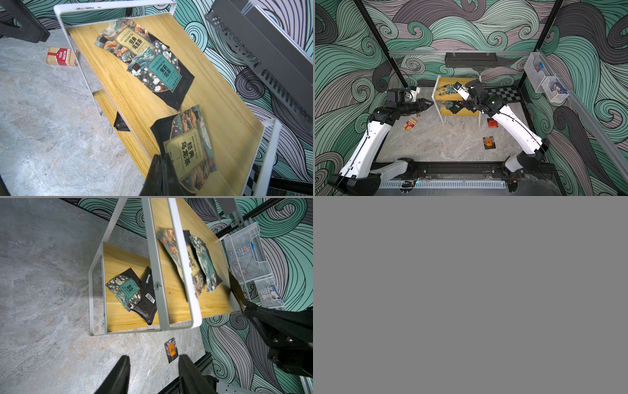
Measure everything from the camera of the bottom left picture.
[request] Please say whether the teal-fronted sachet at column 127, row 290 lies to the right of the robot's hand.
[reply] Nope
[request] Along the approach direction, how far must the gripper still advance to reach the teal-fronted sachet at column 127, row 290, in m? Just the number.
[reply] 0.181
